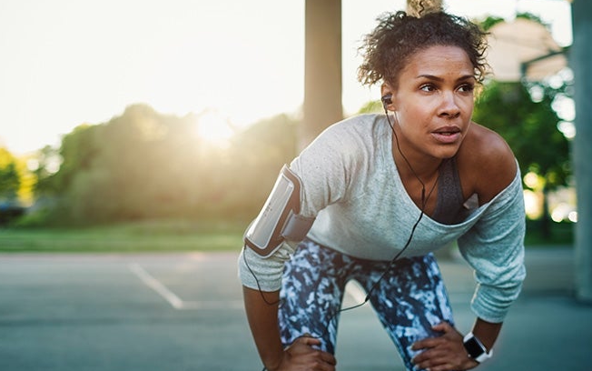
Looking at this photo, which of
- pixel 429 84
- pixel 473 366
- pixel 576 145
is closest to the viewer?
pixel 429 84

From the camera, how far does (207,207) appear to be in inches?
1575

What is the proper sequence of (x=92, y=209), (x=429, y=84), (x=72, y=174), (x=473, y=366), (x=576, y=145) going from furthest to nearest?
(x=72, y=174)
(x=92, y=209)
(x=576, y=145)
(x=473, y=366)
(x=429, y=84)

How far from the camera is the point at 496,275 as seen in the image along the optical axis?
2050 millimetres

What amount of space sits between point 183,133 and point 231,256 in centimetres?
2636

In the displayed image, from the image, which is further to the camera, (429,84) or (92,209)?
(92,209)

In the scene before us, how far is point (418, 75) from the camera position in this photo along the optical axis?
69.7 inches

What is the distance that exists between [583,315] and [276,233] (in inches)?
209

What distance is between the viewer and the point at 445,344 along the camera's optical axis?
2067 mm

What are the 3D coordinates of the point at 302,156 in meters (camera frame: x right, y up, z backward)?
(0.02, 0.09, -1.80)

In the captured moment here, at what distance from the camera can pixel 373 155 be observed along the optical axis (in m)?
1.90

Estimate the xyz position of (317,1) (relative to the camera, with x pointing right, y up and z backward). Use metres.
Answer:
(0.35, 3.05, -9.67)

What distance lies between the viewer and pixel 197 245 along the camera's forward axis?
21.9m

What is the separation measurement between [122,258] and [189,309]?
9079 mm

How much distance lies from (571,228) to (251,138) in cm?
2163

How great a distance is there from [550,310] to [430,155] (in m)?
5.25

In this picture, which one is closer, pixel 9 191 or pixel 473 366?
pixel 473 366

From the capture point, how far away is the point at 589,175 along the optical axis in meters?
6.72

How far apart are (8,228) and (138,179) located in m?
12.4

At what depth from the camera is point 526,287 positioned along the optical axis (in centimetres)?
829

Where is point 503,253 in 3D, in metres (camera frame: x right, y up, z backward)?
(0.73, -0.24, -2.04)

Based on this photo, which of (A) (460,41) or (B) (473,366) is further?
(B) (473,366)

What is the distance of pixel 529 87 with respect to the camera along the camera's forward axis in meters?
22.8
